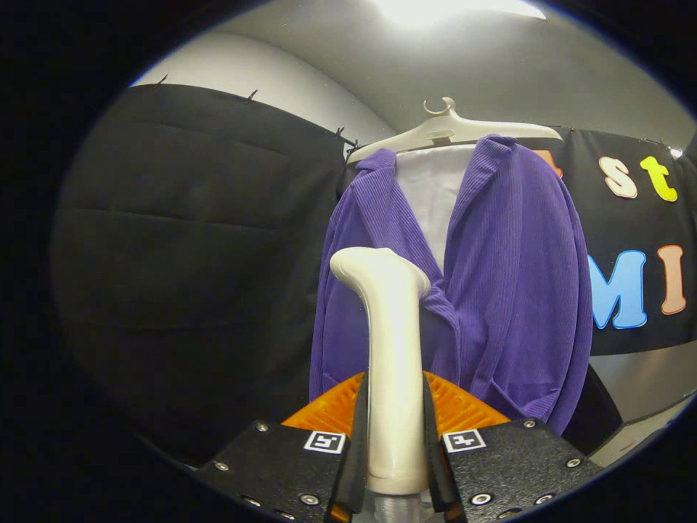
### Which one is deeper in the image, the purple cardigan at pixel x=502, y=290 or the white garment steamer at pixel x=389, y=349?
Of the white garment steamer at pixel x=389, y=349 and the purple cardigan at pixel x=502, y=290, the more remote from the camera is the purple cardigan.

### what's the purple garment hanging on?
a white hanger

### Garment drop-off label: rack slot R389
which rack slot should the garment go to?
rack slot R389

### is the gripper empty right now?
No, it's holding a white handheld device.

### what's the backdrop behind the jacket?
black fabric with colorful letters on it

